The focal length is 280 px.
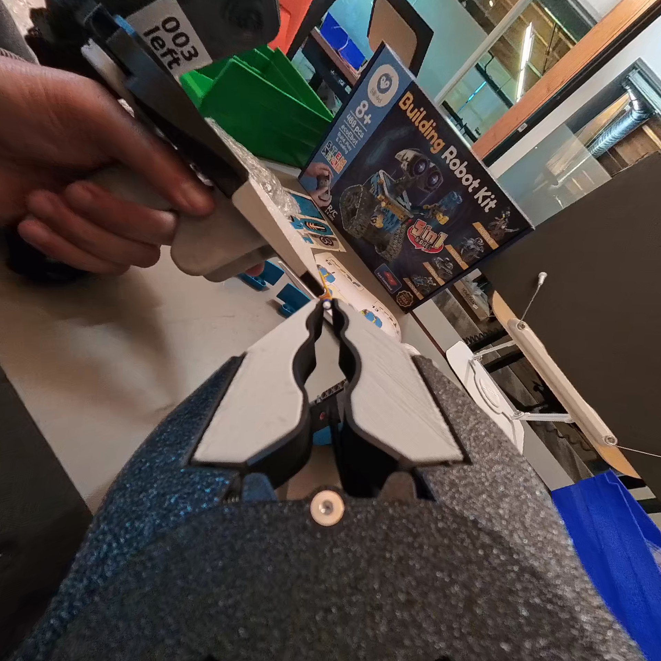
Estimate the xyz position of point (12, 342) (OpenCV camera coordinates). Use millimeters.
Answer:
(-163, 6, 142)

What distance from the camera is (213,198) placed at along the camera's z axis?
0.14 meters

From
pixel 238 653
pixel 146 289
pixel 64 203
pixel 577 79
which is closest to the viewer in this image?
pixel 238 653

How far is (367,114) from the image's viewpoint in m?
0.42

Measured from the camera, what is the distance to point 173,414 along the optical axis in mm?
75

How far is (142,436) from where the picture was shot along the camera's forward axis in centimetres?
15.7

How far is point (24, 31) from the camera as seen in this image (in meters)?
0.24

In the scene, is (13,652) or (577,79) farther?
(577,79)

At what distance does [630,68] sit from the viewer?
2.52 meters

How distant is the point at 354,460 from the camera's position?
7.5cm

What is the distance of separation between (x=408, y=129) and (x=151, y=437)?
0.48 meters

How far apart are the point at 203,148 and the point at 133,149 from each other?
0.03 metres

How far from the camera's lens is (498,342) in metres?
3.04

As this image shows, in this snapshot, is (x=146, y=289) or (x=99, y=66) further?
(x=146, y=289)

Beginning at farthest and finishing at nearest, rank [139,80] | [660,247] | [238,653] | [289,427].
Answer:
1. [660,247]
2. [139,80]
3. [289,427]
4. [238,653]

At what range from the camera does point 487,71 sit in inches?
134.21

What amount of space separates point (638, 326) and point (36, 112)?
0.64 metres

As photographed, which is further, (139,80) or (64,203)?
(64,203)

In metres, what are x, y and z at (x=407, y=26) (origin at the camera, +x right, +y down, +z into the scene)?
(0.401, -1.571, 1.447)

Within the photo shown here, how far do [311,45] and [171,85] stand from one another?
2.34 m

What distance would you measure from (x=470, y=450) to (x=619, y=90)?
15.919 feet

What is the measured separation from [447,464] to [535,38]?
4.96 meters

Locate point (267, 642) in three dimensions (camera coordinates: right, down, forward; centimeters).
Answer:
(-0.9, 4.2, 3.7)
